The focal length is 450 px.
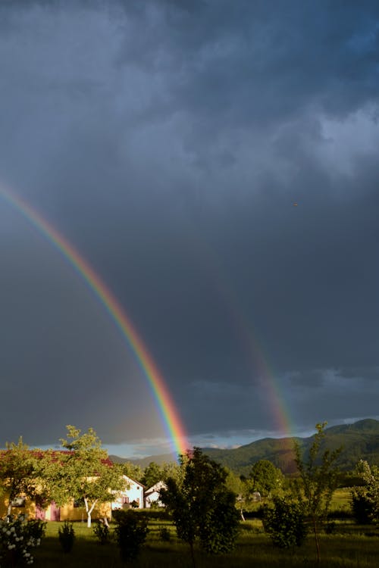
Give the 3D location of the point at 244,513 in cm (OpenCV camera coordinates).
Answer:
(870, 3631, 7200)

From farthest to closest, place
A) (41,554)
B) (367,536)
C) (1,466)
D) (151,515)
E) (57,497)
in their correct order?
(151,515) → (1,466) → (57,497) → (367,536) → (41,554)

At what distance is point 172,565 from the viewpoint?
22.4 metres

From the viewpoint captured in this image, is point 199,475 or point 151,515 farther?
point 151,515

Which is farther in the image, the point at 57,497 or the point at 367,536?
the point at 57,497

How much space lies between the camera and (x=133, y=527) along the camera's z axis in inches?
979

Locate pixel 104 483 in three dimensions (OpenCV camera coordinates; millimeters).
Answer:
(-8697, 20369, 46375)

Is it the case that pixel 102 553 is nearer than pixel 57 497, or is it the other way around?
pixel 102 553

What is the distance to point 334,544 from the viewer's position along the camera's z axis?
29969mm

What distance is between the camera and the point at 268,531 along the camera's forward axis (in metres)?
28.5

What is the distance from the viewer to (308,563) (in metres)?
22.0

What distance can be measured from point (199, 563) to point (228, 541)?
4.59 metres

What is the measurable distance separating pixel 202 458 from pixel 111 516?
50047 mm

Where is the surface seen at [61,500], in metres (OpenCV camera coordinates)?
(-12.70, 21.60, 45.22)

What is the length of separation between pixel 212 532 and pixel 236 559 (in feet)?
9.19

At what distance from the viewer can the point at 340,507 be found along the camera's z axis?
64562 mm

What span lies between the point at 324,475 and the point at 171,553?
11.4 metres

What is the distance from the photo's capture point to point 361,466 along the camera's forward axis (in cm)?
3438

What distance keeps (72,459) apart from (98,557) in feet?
75.7

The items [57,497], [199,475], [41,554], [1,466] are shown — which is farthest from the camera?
[1,466]

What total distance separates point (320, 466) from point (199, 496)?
6.92 m

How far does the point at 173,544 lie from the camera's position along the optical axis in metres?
32.9

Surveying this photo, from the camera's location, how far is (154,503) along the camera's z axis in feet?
131
